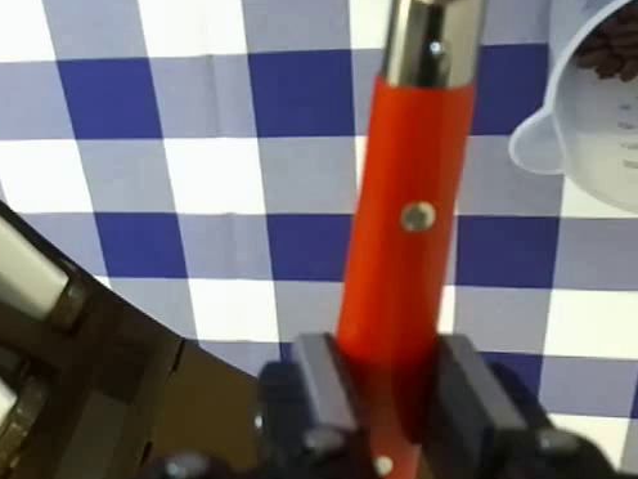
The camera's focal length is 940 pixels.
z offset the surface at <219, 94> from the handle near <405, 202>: 27 centimeters
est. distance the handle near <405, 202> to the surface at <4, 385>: 69 centimeters
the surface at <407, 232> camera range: 15 centimeters
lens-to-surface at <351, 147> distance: 43 centimeters
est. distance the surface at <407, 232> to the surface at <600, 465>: 4 centimeters
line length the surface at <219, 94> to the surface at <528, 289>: 17 centimeters
